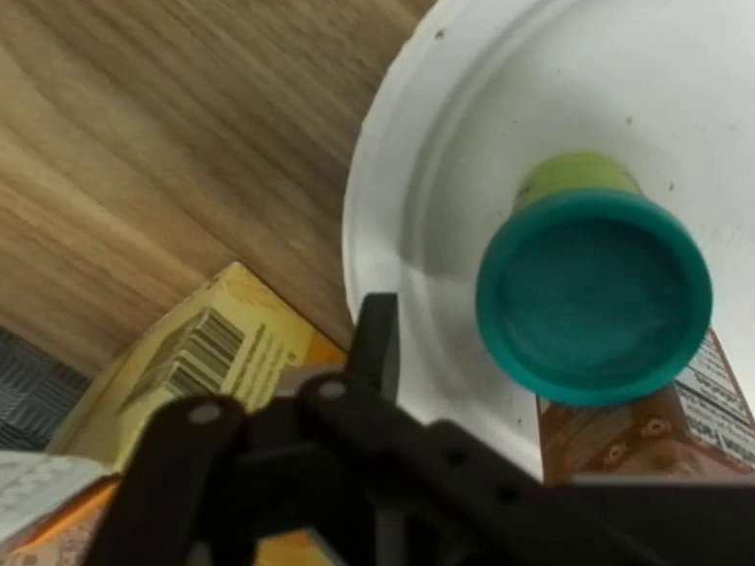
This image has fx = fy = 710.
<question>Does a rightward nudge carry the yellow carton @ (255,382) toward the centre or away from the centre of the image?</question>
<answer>toward the centre</answer>
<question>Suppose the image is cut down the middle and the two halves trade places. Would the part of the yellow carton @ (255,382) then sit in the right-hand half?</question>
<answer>yes</answer>
